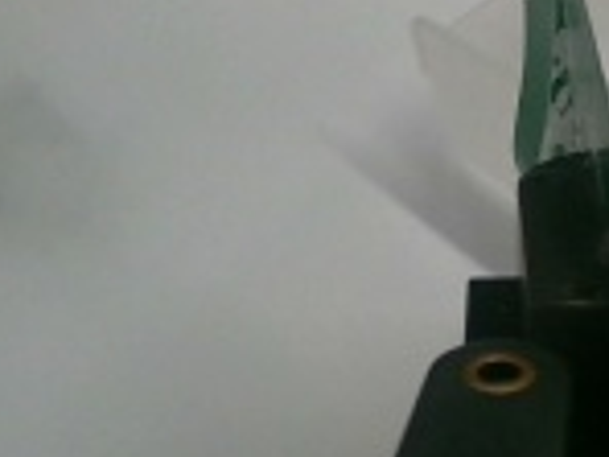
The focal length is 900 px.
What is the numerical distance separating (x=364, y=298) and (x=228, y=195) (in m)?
0.087

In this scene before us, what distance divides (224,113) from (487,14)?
140 millimetres

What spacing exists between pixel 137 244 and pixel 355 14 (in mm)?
163

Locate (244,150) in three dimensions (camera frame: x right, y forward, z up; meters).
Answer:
(-0.025, 0.430, 0.037)

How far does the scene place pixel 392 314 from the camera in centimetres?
35.6

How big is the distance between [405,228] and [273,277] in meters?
0.057

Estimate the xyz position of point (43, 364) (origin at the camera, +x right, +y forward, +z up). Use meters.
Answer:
(-0.098, 0.387, -0.052)

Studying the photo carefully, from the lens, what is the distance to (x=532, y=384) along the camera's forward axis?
0.227 feet

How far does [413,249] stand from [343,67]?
0.119 metres

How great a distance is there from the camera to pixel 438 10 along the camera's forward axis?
45.8 centimetres

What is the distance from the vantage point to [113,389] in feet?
1.219

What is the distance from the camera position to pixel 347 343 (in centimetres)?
35.4

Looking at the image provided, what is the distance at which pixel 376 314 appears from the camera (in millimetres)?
358

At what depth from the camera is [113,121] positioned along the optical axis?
1.516 feet

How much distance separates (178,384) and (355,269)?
8.0cm

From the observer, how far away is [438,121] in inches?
16.17

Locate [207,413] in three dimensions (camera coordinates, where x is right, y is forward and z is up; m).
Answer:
(-0.033, 0.353, -0.068)

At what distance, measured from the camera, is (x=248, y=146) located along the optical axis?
43.0 cm
